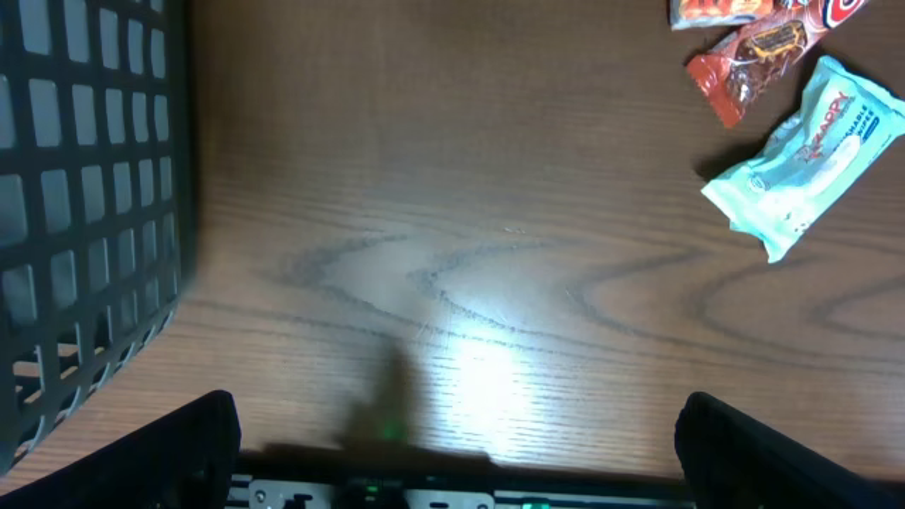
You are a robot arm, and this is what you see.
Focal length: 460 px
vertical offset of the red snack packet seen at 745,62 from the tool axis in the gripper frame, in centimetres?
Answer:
The gripper should go 5.5 cm up.
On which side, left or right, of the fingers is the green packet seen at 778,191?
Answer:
Going by the photo, right.
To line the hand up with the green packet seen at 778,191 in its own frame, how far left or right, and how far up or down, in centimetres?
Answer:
Move 21.1 cm to the right and 2.1 cm down.
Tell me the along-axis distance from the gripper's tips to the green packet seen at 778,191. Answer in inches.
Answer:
About 8.5 in.
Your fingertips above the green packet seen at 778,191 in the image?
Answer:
No.
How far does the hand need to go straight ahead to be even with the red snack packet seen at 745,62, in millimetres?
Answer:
Close to 248 mm.
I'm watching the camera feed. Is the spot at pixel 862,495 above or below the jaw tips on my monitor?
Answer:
The spot at pixel 862,495 appears below the jaw tips in the image.
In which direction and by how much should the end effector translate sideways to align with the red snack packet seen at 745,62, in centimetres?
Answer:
Something like 18.8 cm to the right.
